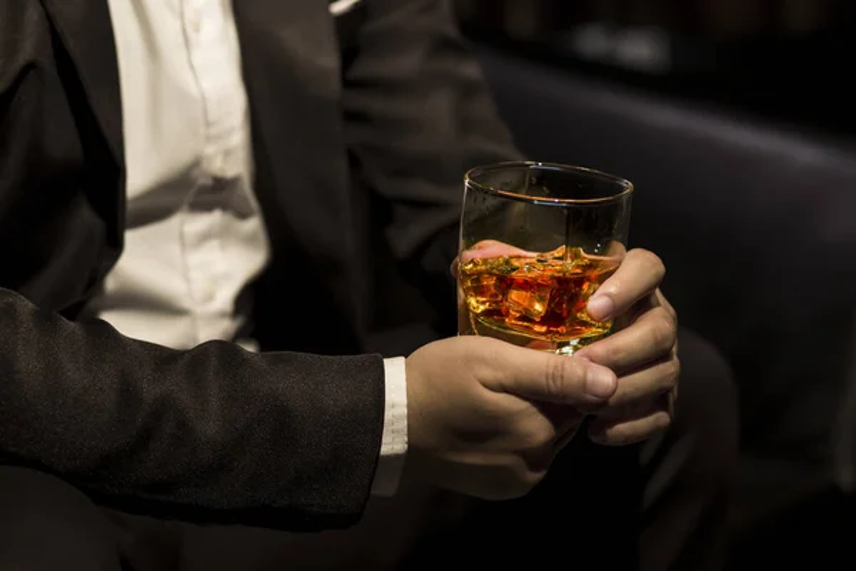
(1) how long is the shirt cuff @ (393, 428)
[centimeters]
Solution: 6.8 centimeters
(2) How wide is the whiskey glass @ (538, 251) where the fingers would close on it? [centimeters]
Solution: 8.9 centimeters
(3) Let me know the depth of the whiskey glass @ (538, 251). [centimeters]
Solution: 75.2 centimeters
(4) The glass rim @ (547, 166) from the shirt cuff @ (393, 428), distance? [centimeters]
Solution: 15.7 centimeters
